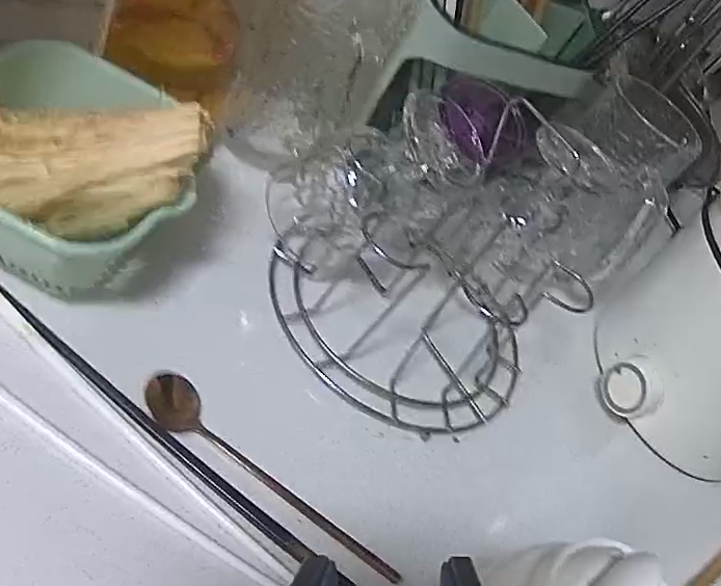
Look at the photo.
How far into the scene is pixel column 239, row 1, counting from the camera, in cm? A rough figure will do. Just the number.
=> 42
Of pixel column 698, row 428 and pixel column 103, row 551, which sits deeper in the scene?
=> pixel column 698, row 428
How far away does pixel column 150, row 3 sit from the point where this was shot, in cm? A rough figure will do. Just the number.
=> 40
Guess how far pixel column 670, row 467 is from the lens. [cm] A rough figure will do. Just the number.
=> 51
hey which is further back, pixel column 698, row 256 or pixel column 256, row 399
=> pixel column 698, row 256
